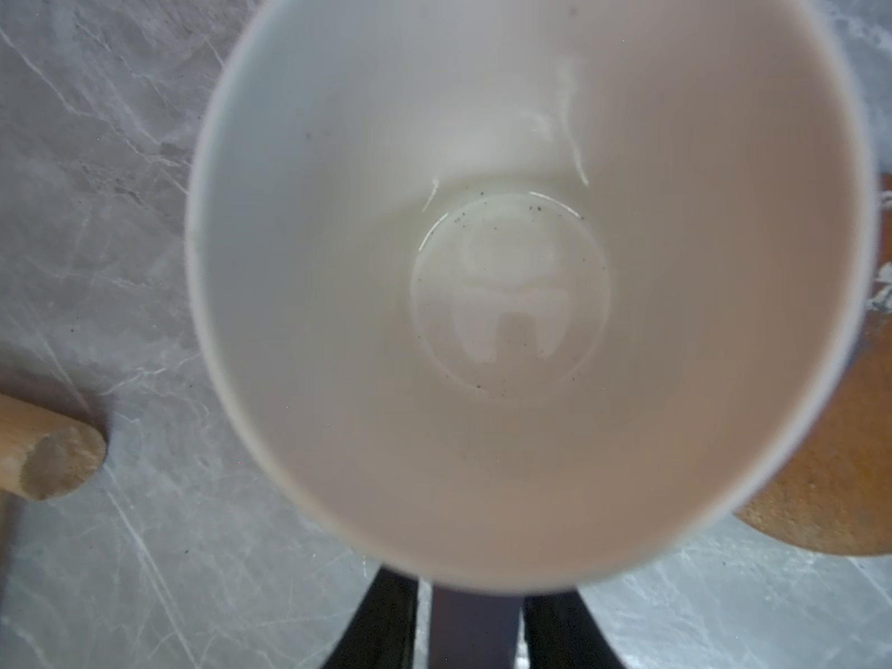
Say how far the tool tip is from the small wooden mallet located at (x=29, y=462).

Around 6 inches, I'd say.

